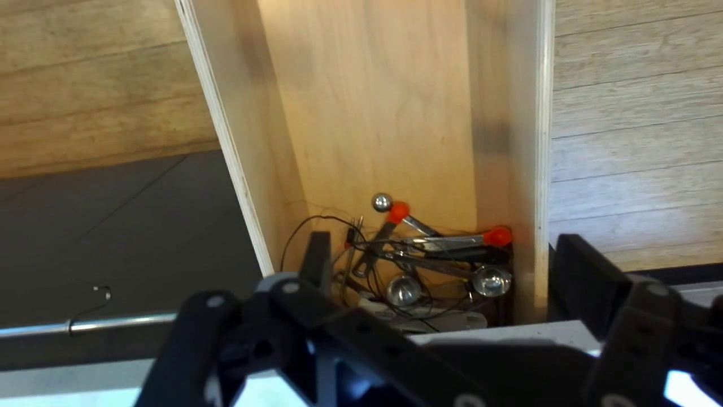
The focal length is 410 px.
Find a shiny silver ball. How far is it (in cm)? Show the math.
Pixel: (403, 289)
Edge pixels: (386, 290), (421, 290)
Size in the image = 421 − 386 = 35 px
True size ≈ 3.9 cm
Distance from the camera = focal length × true size ÷ size in the image = 410 × 3.9 ÷ 35 = 45.7 cm
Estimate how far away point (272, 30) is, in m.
0.38
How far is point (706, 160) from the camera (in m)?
1.19
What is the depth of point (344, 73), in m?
0.40
